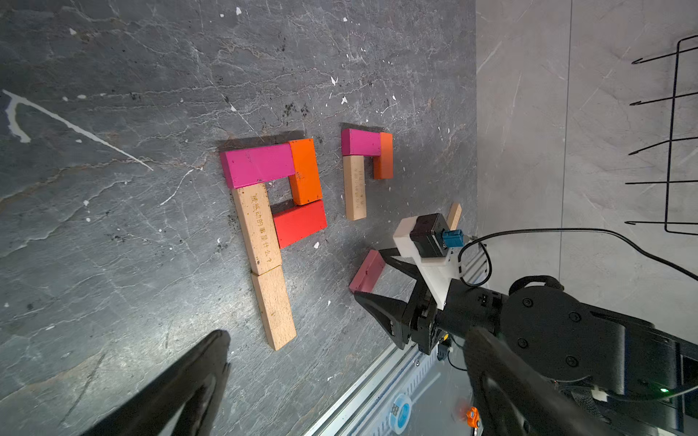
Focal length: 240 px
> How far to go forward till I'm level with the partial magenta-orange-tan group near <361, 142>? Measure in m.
0.237 m
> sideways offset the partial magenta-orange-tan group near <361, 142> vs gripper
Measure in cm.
1.6 cm to the right
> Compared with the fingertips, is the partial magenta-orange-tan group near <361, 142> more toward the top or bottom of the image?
top
